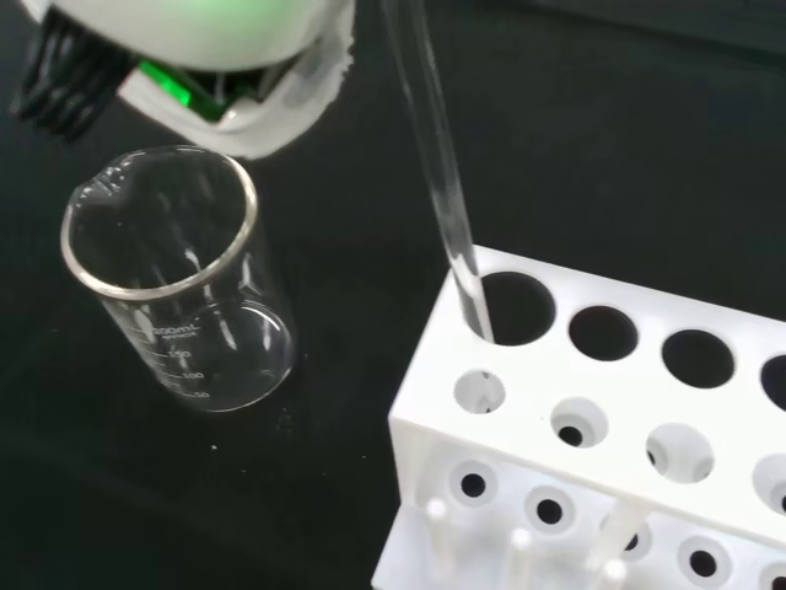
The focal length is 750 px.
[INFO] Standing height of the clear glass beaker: 3.8 in
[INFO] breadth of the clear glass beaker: 2.3 in
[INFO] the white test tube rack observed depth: 8.4 in
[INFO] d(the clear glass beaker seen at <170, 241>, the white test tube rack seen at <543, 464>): 6.9 in
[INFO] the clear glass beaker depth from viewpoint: 11.9 in
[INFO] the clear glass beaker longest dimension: 4.3 in
